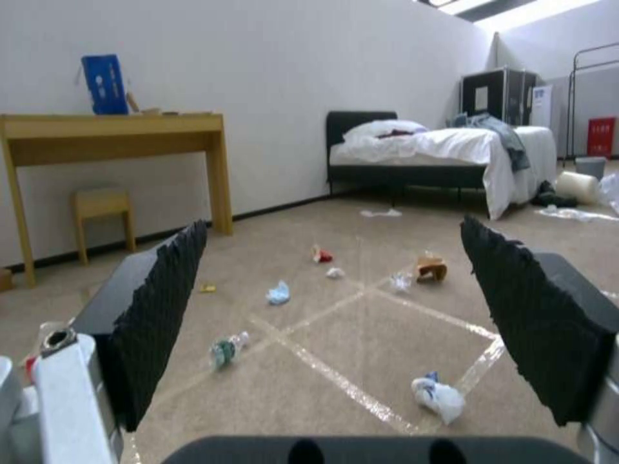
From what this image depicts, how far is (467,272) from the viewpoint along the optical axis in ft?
5.303

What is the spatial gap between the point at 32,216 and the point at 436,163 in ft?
10.606

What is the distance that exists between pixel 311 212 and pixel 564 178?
7.733 feet

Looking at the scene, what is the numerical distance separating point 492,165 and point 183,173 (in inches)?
103.75

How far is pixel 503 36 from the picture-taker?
6.247m

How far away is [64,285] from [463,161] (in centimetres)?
298.6

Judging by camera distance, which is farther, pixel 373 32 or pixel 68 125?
pixel 373 32

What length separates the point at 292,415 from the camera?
33.88 inches

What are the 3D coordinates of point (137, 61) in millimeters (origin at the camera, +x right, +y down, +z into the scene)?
(-1429, -1053, 2574)

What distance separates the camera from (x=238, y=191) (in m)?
3.228

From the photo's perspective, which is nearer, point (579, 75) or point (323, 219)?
point (323, 219)

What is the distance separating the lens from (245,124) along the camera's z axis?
3.232 metres

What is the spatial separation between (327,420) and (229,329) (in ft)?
1.971

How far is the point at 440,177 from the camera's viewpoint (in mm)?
2875

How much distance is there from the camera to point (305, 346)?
1148 mm

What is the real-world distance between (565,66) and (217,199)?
6.255 m

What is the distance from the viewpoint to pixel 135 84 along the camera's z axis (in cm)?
257.7

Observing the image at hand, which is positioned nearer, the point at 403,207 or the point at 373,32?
the point at 403,207

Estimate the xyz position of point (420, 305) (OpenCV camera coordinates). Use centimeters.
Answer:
(47.1, 23.8, 135.5)

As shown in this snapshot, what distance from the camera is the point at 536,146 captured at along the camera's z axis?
3.010 m

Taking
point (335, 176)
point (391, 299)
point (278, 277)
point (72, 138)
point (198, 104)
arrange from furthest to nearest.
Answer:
point (335, 176), point (198, 104), point (72, 138), point (278, 277), point (391, 299)

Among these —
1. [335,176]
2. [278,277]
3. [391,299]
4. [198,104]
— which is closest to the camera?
[391,299]

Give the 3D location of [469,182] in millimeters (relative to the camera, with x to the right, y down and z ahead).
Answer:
(1340, -315, 2670)
